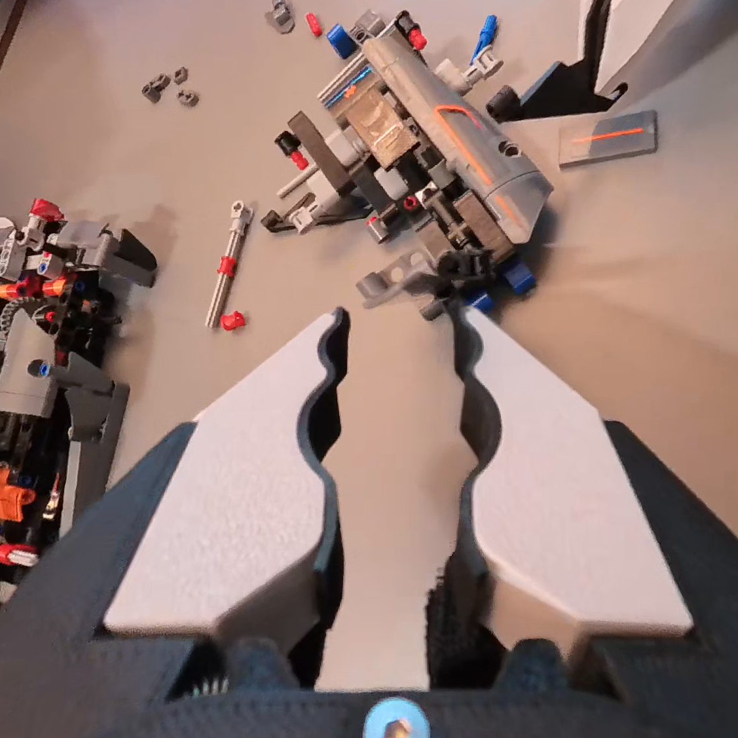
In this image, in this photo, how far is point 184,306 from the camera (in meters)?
0.269

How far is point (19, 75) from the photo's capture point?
426 mm

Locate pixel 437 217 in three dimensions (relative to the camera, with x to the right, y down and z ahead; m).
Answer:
(0.025, -0.054, 0.186)

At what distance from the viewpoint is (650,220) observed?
0.172 m

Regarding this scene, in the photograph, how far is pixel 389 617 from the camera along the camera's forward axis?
0.179 meters

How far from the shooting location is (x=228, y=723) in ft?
0.167

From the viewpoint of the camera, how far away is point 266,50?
293mm

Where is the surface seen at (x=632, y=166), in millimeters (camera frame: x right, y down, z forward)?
(93, -72, 180)

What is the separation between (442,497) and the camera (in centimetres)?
18.1

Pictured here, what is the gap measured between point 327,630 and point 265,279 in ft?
0.494

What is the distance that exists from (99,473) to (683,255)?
0.260 meters

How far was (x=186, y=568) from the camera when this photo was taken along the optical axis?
0.070 m

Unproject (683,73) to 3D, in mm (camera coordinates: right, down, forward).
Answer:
(112, -105, 180)

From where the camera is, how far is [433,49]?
0.779 feet
